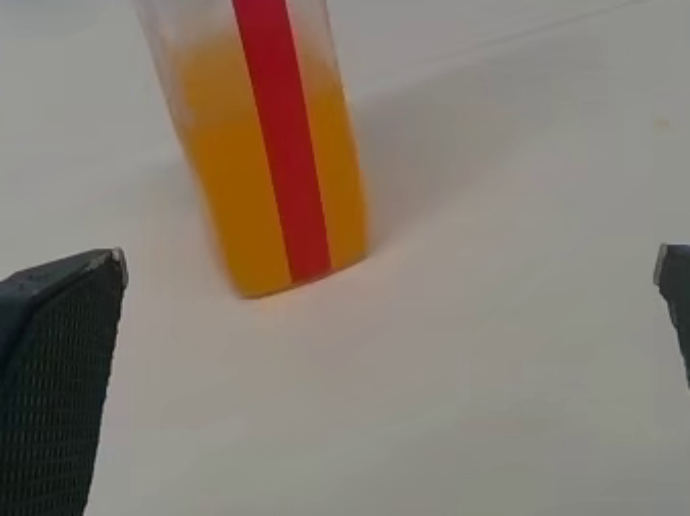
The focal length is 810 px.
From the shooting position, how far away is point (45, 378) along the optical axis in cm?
7.6

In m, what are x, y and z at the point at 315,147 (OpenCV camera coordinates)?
(-0.007, -0.028, 0.202)

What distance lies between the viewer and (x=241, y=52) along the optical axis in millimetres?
184

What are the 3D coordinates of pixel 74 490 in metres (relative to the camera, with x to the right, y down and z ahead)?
(-0.028, 0.024, 0.084)

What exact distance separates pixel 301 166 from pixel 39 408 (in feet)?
0.443

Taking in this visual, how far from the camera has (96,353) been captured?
0.094 meters

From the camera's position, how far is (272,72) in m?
0.188

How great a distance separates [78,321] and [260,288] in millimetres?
131

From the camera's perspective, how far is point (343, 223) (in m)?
0.216

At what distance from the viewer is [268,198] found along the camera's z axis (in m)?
0.205

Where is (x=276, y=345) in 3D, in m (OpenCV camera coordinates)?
(-0.017, 0.022, 0.205)

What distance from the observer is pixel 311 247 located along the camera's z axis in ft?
0.709

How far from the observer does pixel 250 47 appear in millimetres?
184

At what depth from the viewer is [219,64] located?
185 millimetres
